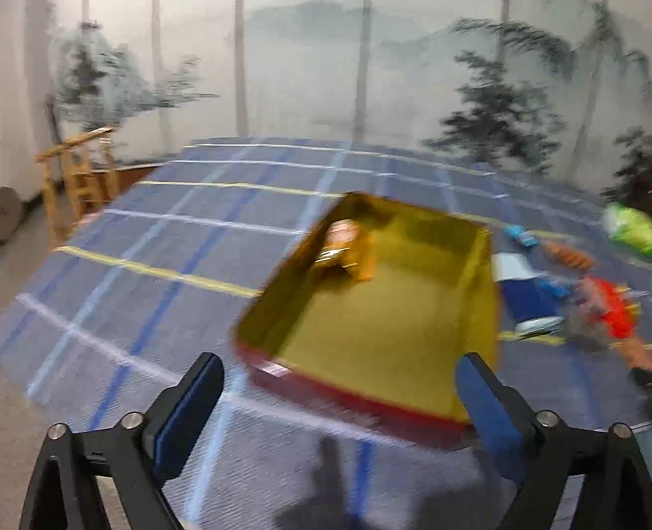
What's the 3D distance the spot at pixel 346,276 to the spot at pixel 390,203, in millimetres? Digits only.
Answer:
102
i need the depth for the spot at pixel 307,505
Measure in millimetres. Digits only.
Answer:
146
Of the two, the spot at pixel 262,111 and the spot at pixel 406,73, which is closest to the camera?
Answer:
spot at pixel 406,73
